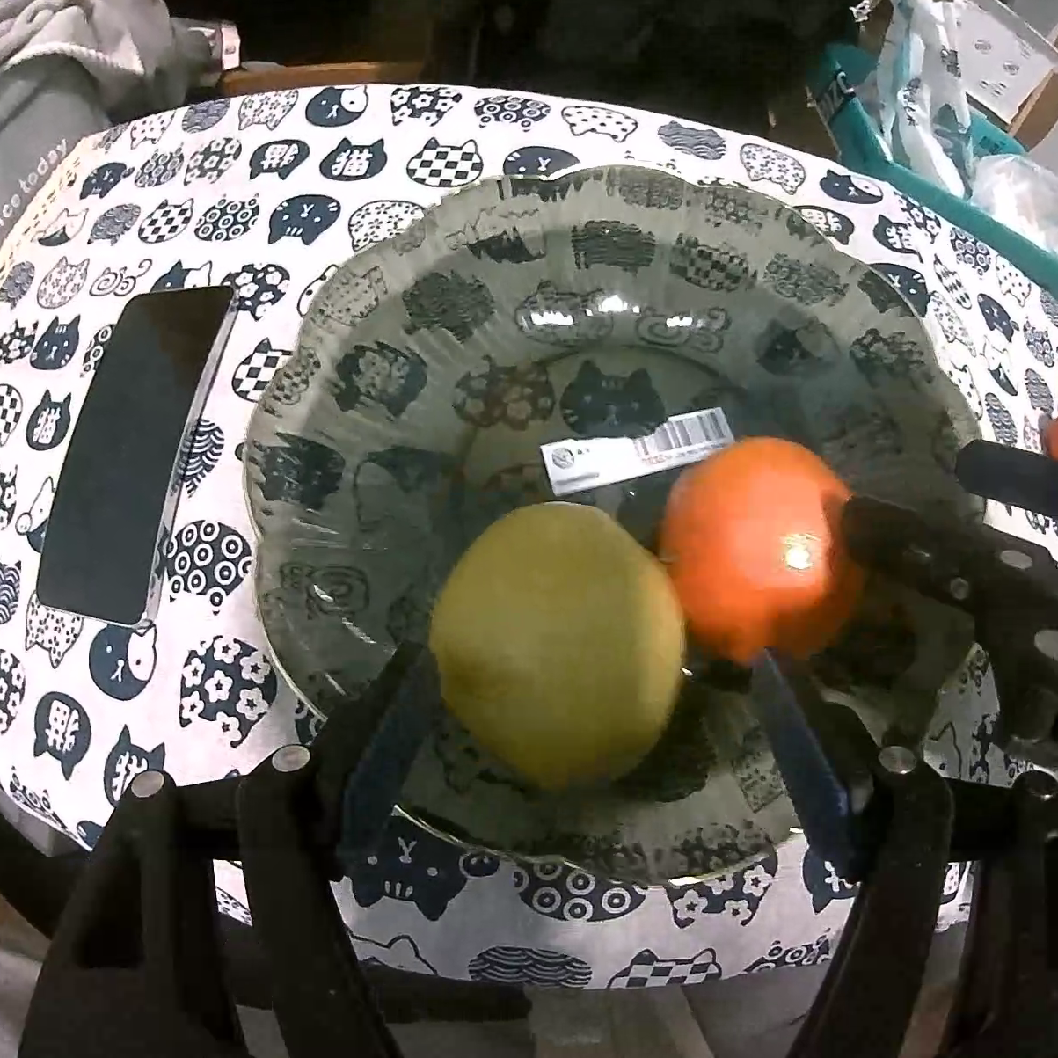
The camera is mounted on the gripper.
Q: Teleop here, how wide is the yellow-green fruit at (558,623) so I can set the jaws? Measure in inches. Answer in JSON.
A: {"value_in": 2.7}
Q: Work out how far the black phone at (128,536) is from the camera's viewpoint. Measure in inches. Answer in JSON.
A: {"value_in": 6.1}
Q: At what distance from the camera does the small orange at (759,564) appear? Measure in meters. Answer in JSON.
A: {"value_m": 0.135}
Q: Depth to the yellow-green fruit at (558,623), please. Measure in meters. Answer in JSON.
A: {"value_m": 0.121}
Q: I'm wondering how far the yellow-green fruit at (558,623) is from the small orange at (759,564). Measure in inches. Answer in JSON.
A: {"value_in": 2.1}
